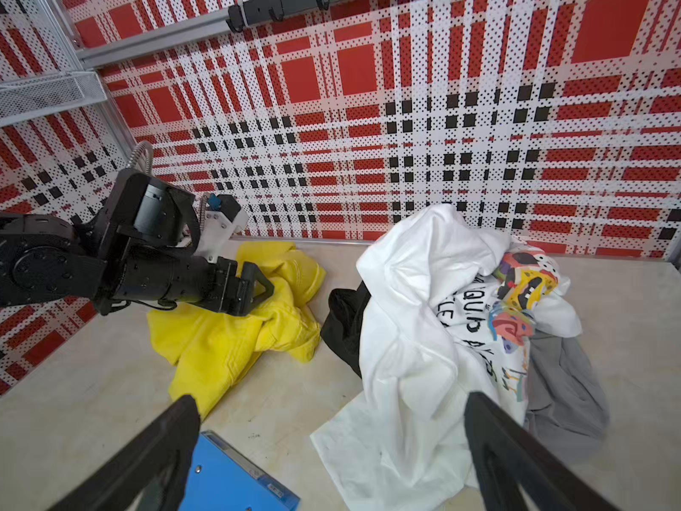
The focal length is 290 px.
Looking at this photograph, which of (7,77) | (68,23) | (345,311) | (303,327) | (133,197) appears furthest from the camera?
(68,23)

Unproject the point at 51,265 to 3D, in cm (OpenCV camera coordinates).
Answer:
(-24.2, 0.8, 23.5)

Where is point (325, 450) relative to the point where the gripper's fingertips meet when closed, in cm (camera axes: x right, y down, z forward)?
(-1.6, 17.9, 26.7)

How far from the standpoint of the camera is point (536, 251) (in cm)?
37.3

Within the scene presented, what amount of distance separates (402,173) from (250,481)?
55.7 centimetres

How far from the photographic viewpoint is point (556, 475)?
62mm

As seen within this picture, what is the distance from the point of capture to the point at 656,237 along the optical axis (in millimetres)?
523

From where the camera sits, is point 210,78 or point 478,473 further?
point 210,78

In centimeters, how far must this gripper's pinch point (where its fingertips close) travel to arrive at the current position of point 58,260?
27.9

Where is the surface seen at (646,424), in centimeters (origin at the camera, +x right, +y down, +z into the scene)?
(34.6, 17.8, 33.3)

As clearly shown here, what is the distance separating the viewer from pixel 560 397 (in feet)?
1.13

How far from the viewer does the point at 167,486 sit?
8.4cm

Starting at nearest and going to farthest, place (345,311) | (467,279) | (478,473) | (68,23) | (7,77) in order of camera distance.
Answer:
(478,473), (467,279), (345,311), (7,77), (68,23)

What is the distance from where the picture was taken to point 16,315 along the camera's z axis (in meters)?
0.59

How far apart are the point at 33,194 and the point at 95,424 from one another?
48.6cm

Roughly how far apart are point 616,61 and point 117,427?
896 millimetres

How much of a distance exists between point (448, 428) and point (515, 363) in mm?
90

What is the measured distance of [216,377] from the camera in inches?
16.38

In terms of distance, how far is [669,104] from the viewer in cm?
42.3

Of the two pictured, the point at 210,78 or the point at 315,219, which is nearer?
the point at 210,78

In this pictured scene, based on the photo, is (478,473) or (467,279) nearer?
(478,473)

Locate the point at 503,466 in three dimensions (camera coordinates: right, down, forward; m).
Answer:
(0.042, 0.051, 0.076)

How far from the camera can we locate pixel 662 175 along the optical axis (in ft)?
1.55

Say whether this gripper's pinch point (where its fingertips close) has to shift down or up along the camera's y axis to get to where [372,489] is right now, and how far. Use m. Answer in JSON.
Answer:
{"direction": "down", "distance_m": 0.194}

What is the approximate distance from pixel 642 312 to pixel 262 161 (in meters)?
0.76

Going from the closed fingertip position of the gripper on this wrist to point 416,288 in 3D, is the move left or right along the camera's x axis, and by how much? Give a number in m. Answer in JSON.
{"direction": "right", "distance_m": 0.091}

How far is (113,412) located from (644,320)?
0.82 metres
